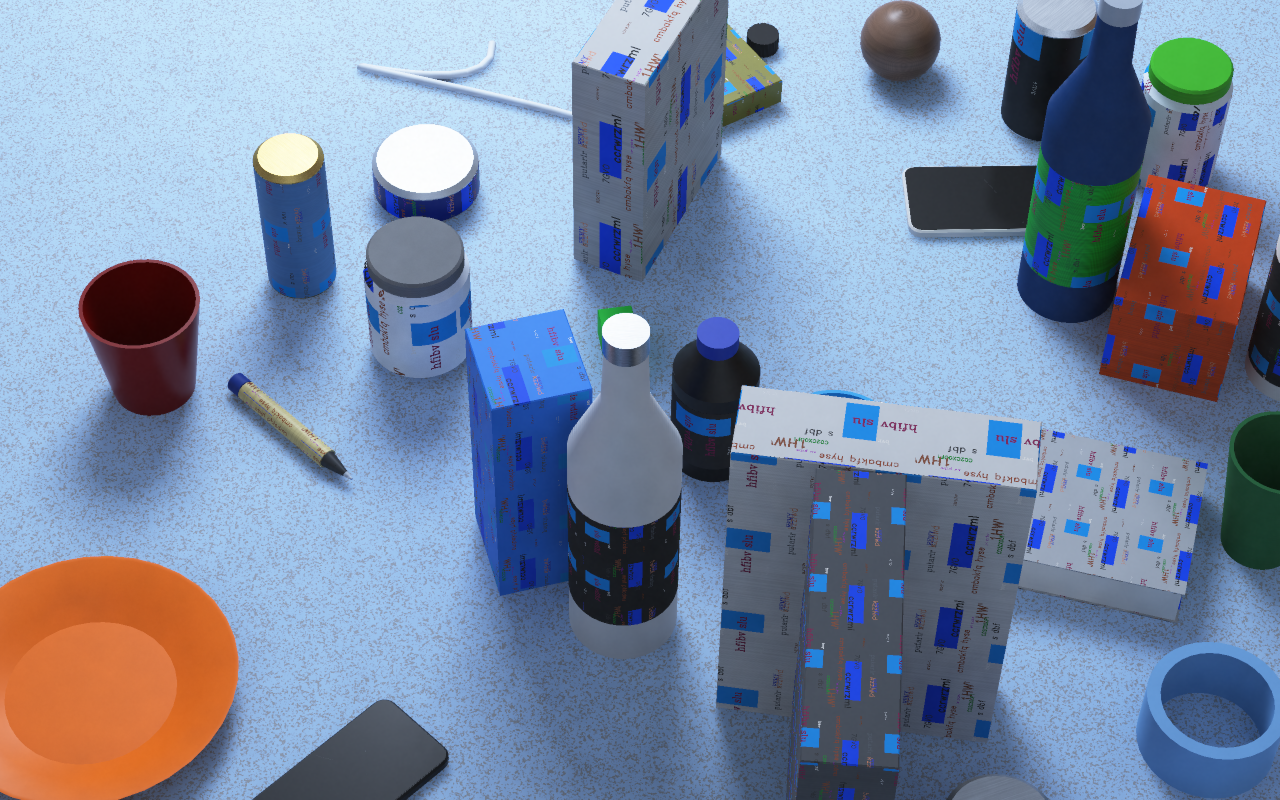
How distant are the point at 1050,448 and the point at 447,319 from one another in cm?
45.2

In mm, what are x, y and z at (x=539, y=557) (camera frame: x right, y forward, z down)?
(-70, 1902, 110)

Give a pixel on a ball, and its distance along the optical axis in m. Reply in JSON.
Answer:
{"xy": [900, 40], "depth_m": 2.222}

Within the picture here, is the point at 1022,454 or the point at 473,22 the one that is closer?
the point at 1022,454

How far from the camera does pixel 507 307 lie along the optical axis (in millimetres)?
2102

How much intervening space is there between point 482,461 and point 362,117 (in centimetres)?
47.8

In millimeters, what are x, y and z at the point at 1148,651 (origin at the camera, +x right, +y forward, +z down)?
(356, 1900, 176)

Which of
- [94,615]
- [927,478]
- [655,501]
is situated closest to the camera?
[927,478]

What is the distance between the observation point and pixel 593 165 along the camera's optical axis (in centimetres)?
204.6

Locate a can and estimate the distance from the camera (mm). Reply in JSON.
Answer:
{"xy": [426, 172], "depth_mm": 2147}

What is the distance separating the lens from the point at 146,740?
72.37 inches

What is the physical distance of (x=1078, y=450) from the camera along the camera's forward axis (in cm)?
197.2

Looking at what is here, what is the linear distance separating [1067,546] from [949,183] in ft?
1.28

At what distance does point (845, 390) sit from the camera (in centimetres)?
205.2

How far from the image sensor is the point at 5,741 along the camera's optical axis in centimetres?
183.3

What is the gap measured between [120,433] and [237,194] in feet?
0.84

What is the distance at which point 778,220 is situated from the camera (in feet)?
7.11

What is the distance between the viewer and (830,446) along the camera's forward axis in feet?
5.44

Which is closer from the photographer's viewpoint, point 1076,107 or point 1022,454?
point 1022,454
